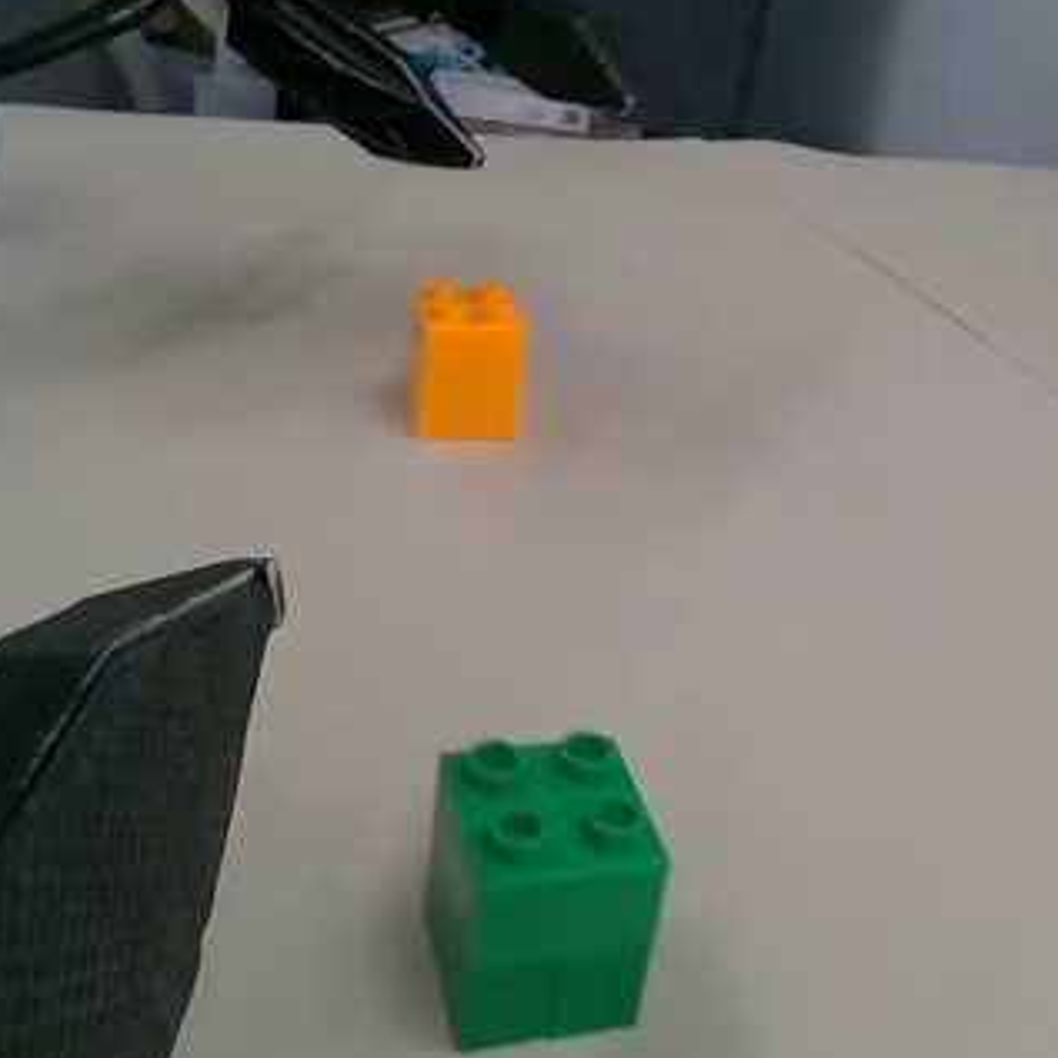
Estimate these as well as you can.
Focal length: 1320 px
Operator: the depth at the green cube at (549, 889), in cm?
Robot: 19 cm
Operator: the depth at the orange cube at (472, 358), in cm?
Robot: 38 cm
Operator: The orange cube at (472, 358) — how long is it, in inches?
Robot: 2 in
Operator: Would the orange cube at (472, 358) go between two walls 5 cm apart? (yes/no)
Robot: yes
